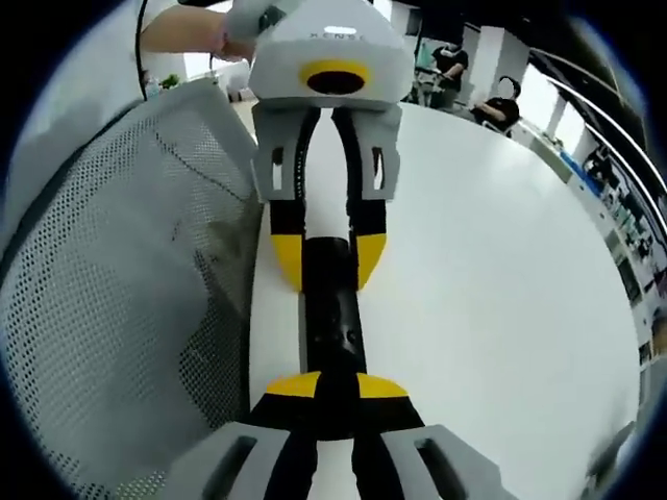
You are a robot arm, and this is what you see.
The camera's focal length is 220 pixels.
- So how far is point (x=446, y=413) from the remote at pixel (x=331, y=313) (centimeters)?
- About 11.7 cm
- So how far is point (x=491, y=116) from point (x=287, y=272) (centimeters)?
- About 223.1 cm
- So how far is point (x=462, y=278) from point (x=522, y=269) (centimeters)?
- About 11.3 cm
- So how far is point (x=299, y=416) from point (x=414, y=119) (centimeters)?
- About 63.5 cm
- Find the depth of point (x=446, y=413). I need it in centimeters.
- About 12.1 cm
